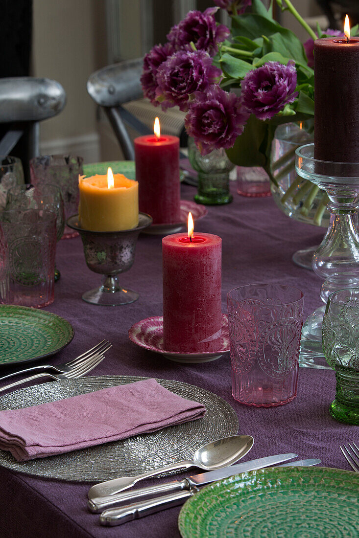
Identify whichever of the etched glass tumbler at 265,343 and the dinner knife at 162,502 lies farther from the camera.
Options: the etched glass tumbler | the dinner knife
the etched glass tumbler

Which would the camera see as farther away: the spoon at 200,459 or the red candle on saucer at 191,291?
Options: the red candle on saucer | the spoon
the red candle on saucer

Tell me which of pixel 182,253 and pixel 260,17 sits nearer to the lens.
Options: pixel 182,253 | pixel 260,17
pixel 182,253

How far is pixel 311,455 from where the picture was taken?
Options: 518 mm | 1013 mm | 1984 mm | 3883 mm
1013 mm

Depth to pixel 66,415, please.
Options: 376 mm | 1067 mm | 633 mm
1067 mm

